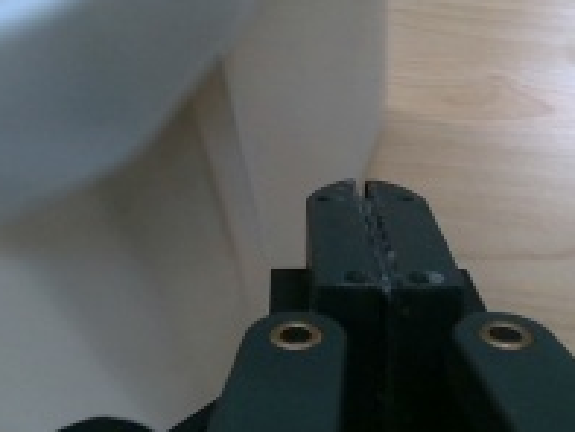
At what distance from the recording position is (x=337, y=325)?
74mm

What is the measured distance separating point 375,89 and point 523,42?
8.6 centimetres

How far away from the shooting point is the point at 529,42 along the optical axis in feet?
0.839

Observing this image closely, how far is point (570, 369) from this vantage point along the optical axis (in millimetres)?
65

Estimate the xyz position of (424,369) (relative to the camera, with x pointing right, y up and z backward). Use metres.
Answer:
(0.017, -0.019, -0.079)

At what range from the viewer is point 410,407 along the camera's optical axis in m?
0.080

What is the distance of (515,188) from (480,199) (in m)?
0.013

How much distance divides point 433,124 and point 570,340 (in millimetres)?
95

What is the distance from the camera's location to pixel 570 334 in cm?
16.9

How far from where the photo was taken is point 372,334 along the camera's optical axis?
0.080 m

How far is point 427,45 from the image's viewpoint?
0.265 metres

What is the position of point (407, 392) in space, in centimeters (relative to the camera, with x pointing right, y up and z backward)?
(1.5, -2.2, -7.9)

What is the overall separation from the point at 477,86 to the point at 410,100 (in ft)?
0.088

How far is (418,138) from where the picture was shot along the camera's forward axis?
22.8cm

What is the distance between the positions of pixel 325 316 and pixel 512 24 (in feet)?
0.758

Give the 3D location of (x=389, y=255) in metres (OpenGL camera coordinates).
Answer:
(0.014, -0.005, -0.086)

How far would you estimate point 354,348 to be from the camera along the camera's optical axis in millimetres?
80
